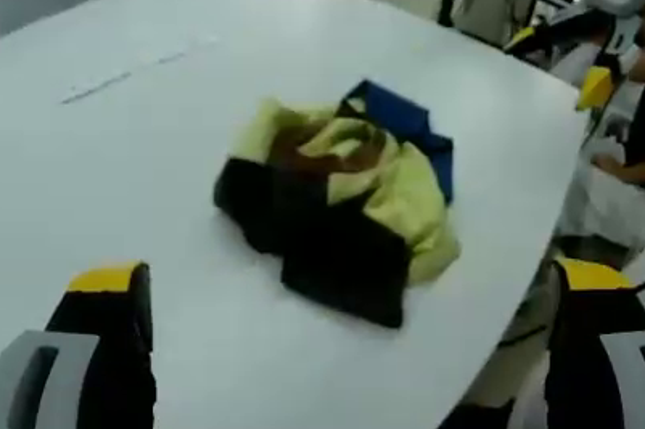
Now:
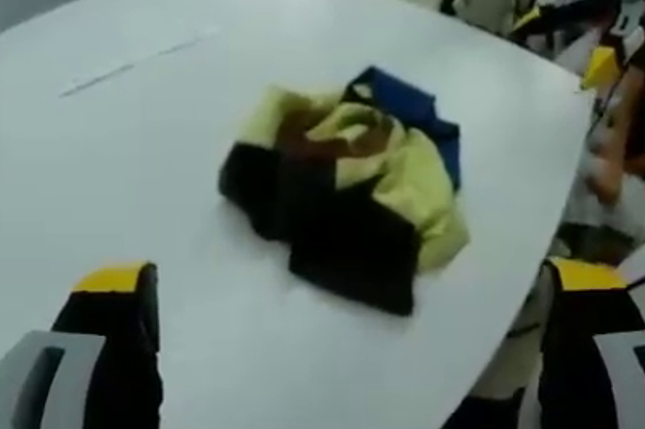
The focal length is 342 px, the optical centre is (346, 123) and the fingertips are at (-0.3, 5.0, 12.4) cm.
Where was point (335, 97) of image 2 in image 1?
[329, 111]
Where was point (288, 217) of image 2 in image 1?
[280, 230]
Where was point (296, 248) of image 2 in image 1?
[288, 261]
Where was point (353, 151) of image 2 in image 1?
[345, 167]
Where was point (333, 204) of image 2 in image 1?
[325, 219]
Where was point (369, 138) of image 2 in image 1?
[361, 154]
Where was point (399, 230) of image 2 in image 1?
[390, 244]
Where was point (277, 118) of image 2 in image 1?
[271, 132]
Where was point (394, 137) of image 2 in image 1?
[387, 151]
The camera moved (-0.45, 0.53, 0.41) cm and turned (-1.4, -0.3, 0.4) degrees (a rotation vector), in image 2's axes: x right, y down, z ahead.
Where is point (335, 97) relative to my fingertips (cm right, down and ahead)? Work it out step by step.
Match in image 1: (329, 111)
Lens distortion: small
Without the rotation = (329, 111) rotated by (1.4, 0.3, -0.4) degrees = (331, 103)
Parallax in y = 103 − 97 = 6 px, too small to triangulate
Estimated depth ≈ 33.9 cm
Right of the camera = (x − centre x) × depth ÷ focal length = (335 − 346) × 33.9 ÷ 342 = -1.1 cm
Down from the camera = (y − centre y) × depth ÷ focal length = (97 − 123) × 33.9 ÷ 342 = -2.6 cm
From the fingertips = (right, down, depth) − fingertips = (-1.1, -2.6, 33.9) − (-0.3, 5.0, 12.4) = (-0.8, -7.6, 21.5) cm
Would the fingertips close on that exact spot? no
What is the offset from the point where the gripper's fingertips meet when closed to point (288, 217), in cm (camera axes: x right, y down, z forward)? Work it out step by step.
Match in image 1: (280, 230)
Lens distortion: small
Without the rotation = (280, 230) rotated by (1.4, 0.3, -0.4) degrees = (283, 221)
Parallax in x = 283 − 288 = -5 px, too small to triangulate
Estimated depth ≈ 24.0 cm
Right of the camera ≈ -4.2 cm
Down from the camera ≈ 6.8 cm
From the fingertips = (right, down, depth) − fingertips = (-4.2, 6.8, 24.0) − (-0.3, 5.0, 12.4) = (-3.9, 1.8, 11.6) cm
Would the fingertips close on that exact spot? no
